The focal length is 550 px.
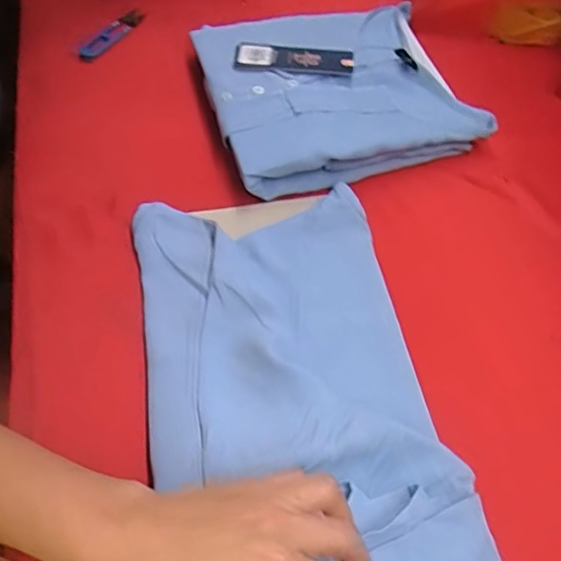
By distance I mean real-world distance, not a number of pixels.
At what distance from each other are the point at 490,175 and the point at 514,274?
104 millimetres

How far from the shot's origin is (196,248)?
1.565 feet

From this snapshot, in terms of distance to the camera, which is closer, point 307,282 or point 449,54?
point 307,282

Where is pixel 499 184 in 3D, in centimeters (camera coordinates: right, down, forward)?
(22.1, -9.6, 54.8)

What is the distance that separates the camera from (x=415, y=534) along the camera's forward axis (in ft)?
1.145

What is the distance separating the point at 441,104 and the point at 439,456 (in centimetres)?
35.5

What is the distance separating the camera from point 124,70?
587 mm

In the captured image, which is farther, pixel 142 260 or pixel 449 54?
pixel 449 54

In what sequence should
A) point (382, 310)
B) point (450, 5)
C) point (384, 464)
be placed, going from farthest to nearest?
point (450, 5), point (382, 310), point (384, 464)

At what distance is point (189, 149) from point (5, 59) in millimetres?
522

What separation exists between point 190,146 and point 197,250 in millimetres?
117

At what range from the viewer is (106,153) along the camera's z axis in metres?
0.530

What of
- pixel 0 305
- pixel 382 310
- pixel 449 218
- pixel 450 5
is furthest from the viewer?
pixel 0 305

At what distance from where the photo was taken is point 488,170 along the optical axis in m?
0.549

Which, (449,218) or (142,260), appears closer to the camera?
(142,260)

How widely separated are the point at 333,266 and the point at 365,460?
0.554ft

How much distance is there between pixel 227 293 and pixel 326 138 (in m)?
0.177

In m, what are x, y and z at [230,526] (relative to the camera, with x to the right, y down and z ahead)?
(-0.025, 0.121, 0.270)

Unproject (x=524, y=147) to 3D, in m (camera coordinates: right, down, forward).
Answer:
(0.256, -0.139, 0.569)

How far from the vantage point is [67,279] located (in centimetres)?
48.5

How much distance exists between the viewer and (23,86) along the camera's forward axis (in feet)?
1.820

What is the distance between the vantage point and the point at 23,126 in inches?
20.84

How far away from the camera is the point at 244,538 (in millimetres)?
267
